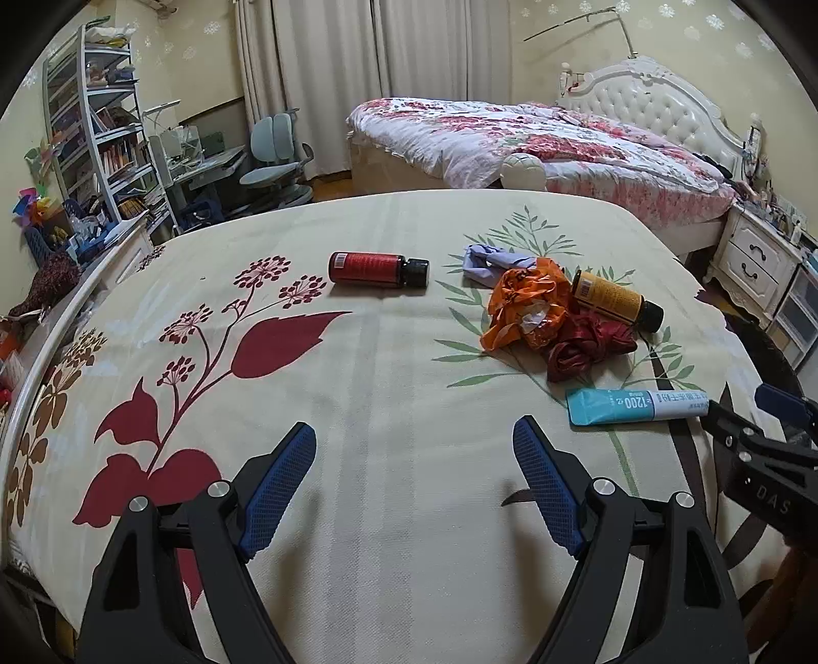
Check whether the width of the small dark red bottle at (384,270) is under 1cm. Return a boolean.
False
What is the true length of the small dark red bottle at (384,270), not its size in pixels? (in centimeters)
Roughly 7.1cm.
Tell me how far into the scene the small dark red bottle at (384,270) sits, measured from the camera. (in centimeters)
Roughly 21.0cm.
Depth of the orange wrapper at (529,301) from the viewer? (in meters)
Roughly 0.155m.
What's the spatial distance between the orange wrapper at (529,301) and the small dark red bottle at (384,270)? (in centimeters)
Roughly 10.1cm.
